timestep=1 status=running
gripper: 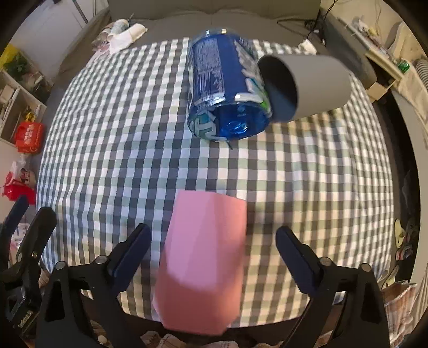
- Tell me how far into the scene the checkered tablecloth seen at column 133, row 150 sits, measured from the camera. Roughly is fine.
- 6 inches.
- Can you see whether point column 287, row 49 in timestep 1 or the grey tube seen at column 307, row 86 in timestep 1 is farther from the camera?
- Point column 287, row 49 in timestep 1.
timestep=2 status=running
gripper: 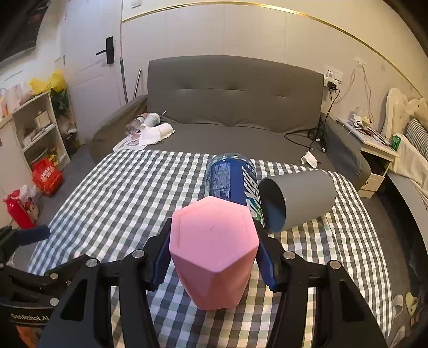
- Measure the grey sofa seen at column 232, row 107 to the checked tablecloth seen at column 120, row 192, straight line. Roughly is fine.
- 35 inches.
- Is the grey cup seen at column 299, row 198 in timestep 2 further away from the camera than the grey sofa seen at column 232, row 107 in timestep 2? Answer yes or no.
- No.
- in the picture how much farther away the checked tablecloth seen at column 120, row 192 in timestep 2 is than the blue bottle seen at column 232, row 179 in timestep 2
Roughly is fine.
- 3 inches.
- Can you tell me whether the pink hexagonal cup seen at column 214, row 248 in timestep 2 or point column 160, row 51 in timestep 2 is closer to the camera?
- The pink hexagonal cup seen at column 214, row 248 in timestep 2.
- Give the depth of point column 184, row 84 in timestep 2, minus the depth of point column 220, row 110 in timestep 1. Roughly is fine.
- 30 inches.
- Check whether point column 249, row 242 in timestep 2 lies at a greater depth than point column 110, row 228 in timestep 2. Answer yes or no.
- No.
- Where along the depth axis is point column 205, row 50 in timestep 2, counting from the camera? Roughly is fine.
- 33 inches.
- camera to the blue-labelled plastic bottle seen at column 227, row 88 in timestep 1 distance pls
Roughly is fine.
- 4 inches.
